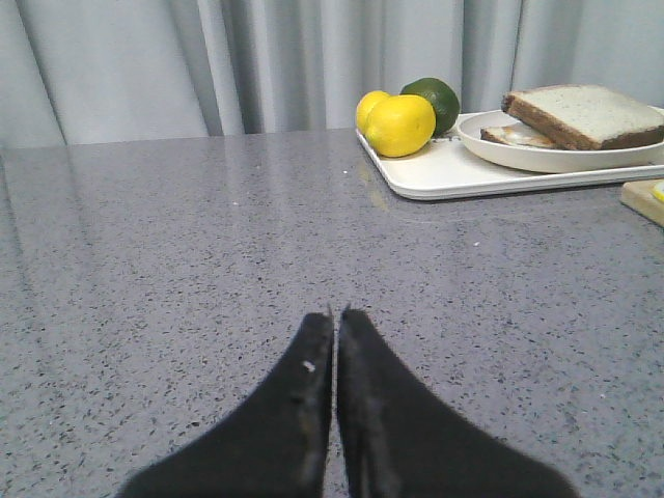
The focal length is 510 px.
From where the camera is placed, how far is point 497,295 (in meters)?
0.280

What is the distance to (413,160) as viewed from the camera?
1.735 ft

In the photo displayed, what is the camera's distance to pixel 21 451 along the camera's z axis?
204mm

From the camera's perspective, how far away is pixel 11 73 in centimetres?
63.7

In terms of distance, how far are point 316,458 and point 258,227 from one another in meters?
0.332

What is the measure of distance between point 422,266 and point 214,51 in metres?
0.474

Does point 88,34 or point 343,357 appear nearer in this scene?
point 343,357

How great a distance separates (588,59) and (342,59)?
35.8cm

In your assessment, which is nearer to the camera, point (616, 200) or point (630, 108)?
point (616, 200)

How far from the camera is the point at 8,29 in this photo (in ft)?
2.028

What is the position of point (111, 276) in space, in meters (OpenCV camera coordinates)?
(-0.145, 0.033, 0.335)

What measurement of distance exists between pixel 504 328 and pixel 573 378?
0.131ft

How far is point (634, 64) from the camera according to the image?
2.370ft

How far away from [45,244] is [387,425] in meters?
0.393

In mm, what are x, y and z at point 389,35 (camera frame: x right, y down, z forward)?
(77, -260, 699)

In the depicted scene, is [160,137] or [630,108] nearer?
[630,108]

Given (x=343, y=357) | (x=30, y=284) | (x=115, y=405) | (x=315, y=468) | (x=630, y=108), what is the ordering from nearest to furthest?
(x=315, y=468)
(x=343, y=357)
(x=115, y=405)
(x=30, y=284)
(x=630, y=108)

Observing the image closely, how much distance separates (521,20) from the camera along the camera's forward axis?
67.1cm

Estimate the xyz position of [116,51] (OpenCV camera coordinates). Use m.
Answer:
(-0.271, -0.219, 0.643)

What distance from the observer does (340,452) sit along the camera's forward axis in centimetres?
21.2

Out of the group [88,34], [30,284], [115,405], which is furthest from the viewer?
[88,34]

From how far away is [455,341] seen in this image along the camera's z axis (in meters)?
0.245

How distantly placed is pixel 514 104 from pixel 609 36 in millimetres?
348
